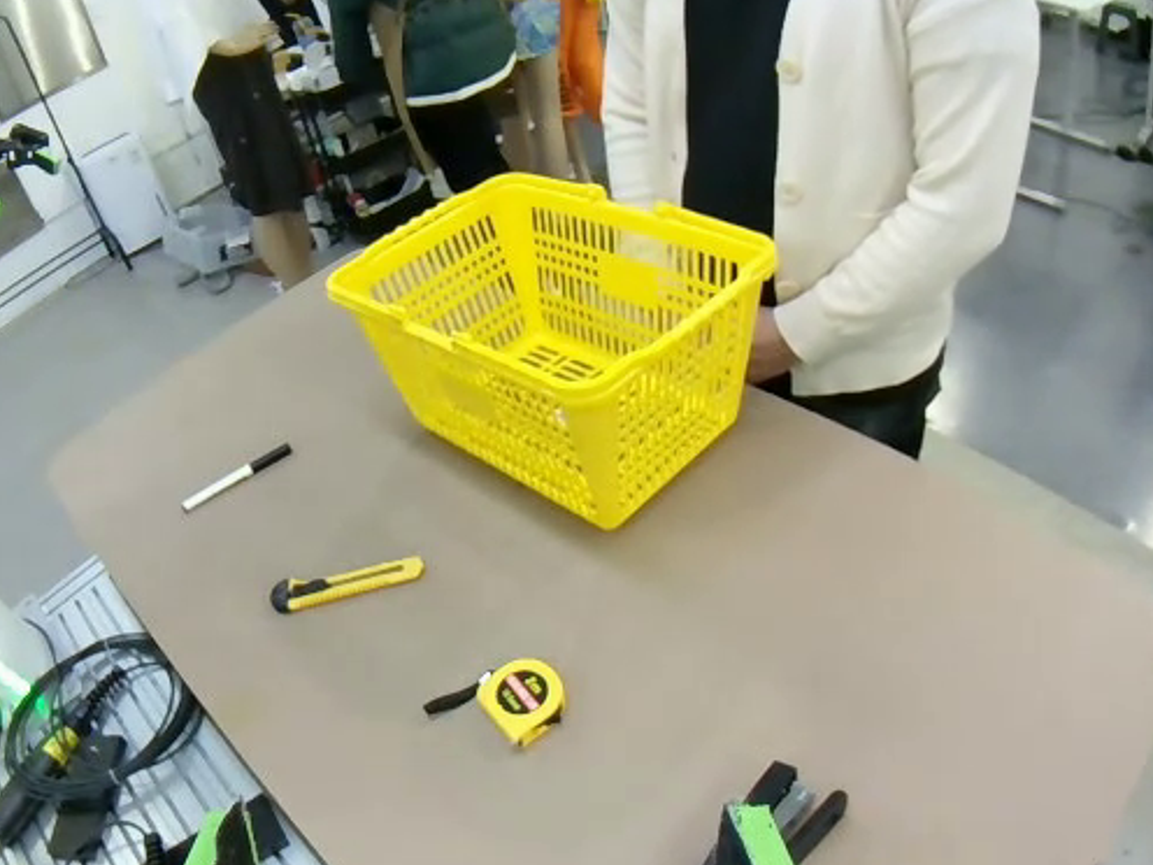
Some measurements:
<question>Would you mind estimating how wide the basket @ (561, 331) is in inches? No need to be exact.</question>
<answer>Just about 15 in.</answer>
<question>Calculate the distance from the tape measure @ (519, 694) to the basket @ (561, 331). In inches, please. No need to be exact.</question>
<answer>Looks like 18 in.</answer>
